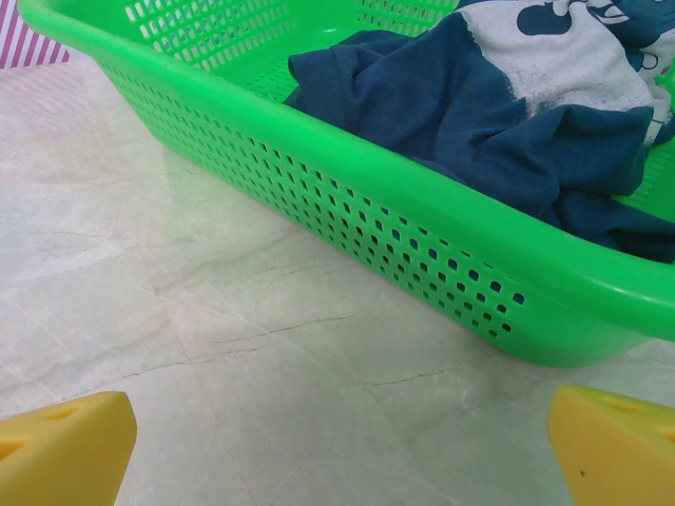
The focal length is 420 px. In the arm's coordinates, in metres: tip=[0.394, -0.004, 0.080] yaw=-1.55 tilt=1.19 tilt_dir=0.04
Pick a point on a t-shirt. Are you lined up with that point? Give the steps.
T-shirt: pixel (496, 115)
Where the gripper would land, going straight down: (350, 486)
Error right in the picture ≈ 0.070 m
Error up in the picture ≈ 0.129 m
Picture right, in the arm's axes = (cos(yaw), sin(yaw)) = (cos(-1.55), sin(-1.55)) = (0.021, -1.000)
Picture up, in the arm's axes = (-sin(yaw), cos(yaw)) = (1.000, 0.021)
Move = error right * picture right + error up * picture up = 0.070 * (0.021, -1.000) + 0.129 * (1.000, 0.021) = (0.130, -0.067) m
Goal = tip + move = (0.394, -0.004) + (0.130, -0.067) = (0.524, -0.071) m
Distance to move = sqrt(0.130^2 + (-0.067)^2) = 0.146 m
Lined up (within 0.02 m)? 0.146 >= 0.02, so no
